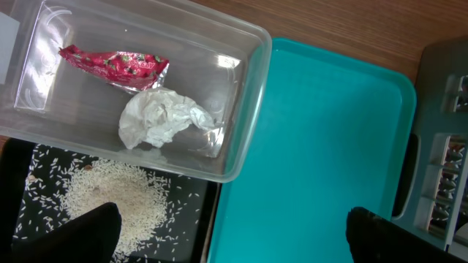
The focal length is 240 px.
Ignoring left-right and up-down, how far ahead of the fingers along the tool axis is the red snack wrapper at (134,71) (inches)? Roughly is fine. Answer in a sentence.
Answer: The gripper's remaining advance to be level with the red snack wrapper at (134,71) is 10 in.
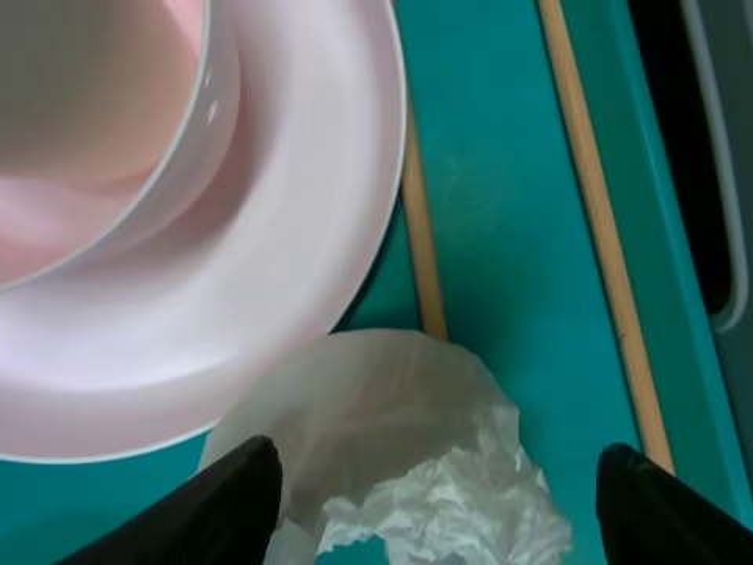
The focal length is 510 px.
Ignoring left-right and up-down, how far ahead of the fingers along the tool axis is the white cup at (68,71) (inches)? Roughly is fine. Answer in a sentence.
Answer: The gripper's remaining advance to be level with the white cup at (68,71) is 1 in.
